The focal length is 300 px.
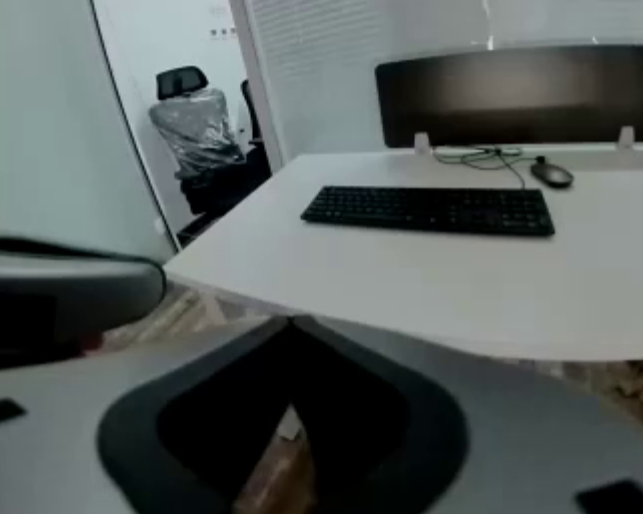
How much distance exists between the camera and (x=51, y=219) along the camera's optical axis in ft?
3.365

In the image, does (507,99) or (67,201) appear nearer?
(507,99)

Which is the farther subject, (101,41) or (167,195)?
(167,195)

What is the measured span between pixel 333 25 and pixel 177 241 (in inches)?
58.70

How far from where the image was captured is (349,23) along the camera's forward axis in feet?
2.145

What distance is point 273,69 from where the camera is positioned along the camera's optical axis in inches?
31.95

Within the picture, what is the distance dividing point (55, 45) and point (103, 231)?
36.05 inches

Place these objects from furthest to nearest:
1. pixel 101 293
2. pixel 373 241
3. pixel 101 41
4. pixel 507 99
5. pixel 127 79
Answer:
pixel 127 79
pixel 101 41
pixel 507 99
pixel 373 241
pixel 101 293

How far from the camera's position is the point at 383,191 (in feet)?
1.992

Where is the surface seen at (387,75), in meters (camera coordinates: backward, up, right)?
(-0.676, 0.454, 0.182)

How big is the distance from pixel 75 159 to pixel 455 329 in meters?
1.528

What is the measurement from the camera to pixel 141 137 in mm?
1481

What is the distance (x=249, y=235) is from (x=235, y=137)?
1.402 m

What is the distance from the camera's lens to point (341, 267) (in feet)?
1.596

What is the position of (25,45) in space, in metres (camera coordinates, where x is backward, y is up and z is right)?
(-0.674, 0.777, -1.207)

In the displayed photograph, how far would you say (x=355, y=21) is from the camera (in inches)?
25.44

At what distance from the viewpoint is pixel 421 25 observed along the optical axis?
602mm

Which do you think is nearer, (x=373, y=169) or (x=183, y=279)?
(x=183, y=279)

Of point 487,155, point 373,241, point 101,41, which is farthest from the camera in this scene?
point 101,41

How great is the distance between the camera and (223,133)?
1677 mm

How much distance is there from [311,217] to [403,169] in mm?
299

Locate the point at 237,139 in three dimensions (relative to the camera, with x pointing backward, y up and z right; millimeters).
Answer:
(-1887, 789, -570)

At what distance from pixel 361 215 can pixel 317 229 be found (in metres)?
0.088
